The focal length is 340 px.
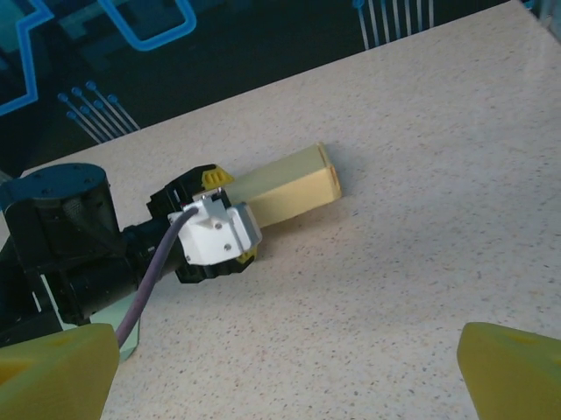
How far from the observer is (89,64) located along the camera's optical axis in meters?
0.634

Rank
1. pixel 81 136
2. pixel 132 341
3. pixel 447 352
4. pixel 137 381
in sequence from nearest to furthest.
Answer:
pixel 447 352, pixel 137 381, pixel 132 341, pixel 81 136

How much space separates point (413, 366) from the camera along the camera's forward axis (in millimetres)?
319

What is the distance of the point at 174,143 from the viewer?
67.4 cm

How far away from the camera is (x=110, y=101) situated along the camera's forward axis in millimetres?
699

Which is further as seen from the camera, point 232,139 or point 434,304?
point 232,139

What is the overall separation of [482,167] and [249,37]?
1.426 feet

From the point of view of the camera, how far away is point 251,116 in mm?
631

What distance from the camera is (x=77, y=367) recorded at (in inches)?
3.04

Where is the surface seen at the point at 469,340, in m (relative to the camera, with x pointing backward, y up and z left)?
(-0.089, -0.033, -0.049)

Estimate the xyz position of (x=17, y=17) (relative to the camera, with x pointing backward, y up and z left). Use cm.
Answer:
(-56.8, 32.8, 44.1)

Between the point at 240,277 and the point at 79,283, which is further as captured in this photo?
the point at 240,277

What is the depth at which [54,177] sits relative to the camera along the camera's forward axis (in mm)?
252

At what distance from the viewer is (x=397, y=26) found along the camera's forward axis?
58.4 cm

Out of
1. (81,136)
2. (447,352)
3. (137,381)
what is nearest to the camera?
(447,352)

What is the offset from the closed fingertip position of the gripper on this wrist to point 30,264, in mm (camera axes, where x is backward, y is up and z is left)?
(-145, -1, 177)

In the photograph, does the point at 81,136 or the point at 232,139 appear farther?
the point at 81,136

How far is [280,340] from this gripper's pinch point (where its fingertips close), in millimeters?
305

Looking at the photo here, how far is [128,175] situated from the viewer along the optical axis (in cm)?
67.0

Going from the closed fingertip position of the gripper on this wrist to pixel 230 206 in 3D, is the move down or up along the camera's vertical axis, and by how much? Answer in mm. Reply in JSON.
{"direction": "up", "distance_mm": 41}

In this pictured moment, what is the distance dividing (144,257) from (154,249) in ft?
0.037

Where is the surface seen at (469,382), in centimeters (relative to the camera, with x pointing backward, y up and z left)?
(-8.9, -4.5, -4.9)

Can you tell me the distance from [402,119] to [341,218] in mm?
182

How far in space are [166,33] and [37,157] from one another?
0.485 metres

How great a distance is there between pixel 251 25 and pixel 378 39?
0.224 m

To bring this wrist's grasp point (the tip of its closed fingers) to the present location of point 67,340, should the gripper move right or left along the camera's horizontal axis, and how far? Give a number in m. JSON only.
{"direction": "left", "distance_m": 0.052}

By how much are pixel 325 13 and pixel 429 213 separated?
1.265ft
